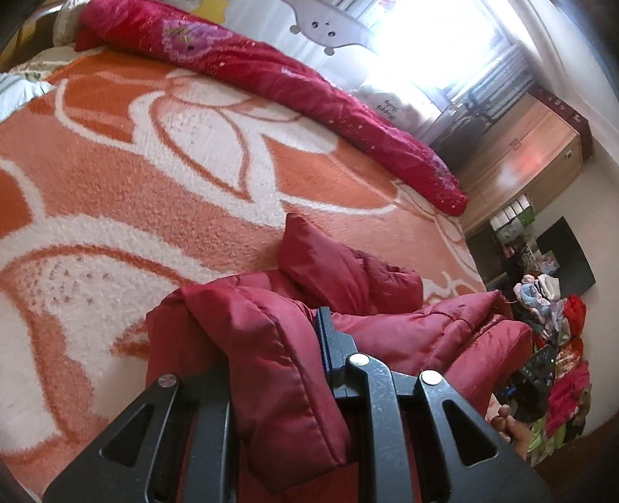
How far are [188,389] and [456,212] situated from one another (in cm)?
119.7

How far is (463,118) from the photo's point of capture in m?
1.454

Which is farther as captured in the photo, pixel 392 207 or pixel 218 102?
pixel 392 207

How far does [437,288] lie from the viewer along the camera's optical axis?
20.14 inches

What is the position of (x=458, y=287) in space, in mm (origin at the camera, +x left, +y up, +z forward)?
(-484, -105, 596)

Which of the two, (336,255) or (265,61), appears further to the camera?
(265,61)

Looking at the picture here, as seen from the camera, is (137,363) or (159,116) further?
(159,116)

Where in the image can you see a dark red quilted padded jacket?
[387,332]

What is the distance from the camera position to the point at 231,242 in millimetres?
277

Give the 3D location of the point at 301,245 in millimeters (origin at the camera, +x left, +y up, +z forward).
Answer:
(-5, 9, 275)

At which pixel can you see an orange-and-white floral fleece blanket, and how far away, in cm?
[154, 163], 26.9 cm

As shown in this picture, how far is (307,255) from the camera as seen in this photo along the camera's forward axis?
0.269 metres

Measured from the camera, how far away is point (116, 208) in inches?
8.29

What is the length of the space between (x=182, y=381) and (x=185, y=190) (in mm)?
263

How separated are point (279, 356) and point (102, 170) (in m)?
0.315

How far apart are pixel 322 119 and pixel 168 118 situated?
1.536 ft

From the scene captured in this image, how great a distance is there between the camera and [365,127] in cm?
67.8

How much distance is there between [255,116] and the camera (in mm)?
482

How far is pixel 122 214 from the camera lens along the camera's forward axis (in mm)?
213
